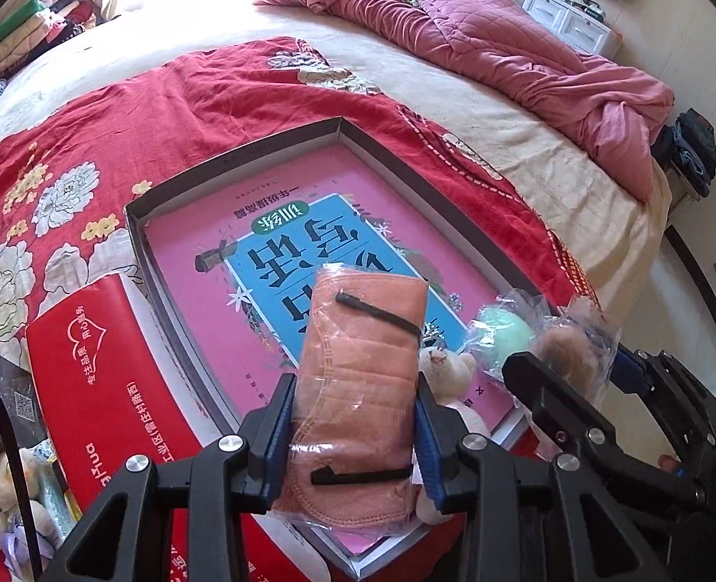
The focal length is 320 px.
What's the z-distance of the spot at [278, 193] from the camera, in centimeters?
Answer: 26.5 centimeters.
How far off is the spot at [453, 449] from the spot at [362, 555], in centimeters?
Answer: 12.5 centimeters.
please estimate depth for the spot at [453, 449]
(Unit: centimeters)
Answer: 7.5 centimeters.
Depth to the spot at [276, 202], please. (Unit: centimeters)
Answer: 26.0 centimeters.
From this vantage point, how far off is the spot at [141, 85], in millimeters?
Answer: 360 millimeters.
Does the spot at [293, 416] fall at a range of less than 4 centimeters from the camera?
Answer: Nope.
